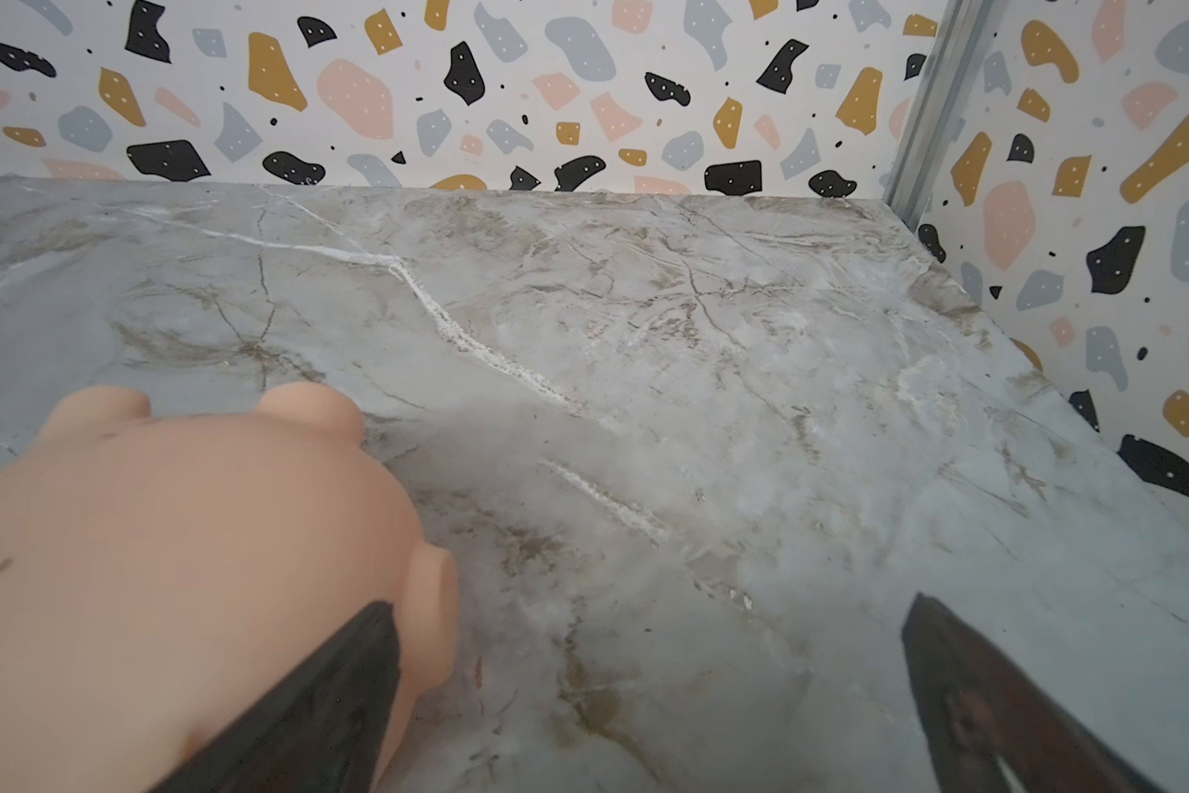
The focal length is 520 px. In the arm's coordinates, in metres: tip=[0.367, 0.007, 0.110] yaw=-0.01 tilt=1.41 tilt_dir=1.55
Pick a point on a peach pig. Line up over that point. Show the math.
Peach pig: at (151, 552)
Spot straight below the gripper: below the image
Gap right in the image: about -0.095 m
Gap up in the image: about 0.007 m
Image right, in the arm's axes = (cos(yaw), sin(yaw)) = (cos(-0.01), sin(-0.01)) = (1.000, -0.010)
Image up, in the arm's axes = (-sin(yaw), cos(yaw)) = (0.010, 1.000)
Move = gap right * image right + gap up * image up = -0.095 * (1.000, -0.010) + 0.007 * (0.010, 1.000) = (-0.095, 0.008) m
Target = tip + move = (0.367, 0.007) + (-0.095, 0.008) = (0.272, 0.015) m
Length of the move = sqrt((-0.095)^2 + 0.008^2) = 0.095 m
Lined up before moving (within 0.02 m)? 0.095 >= 0.02, so no
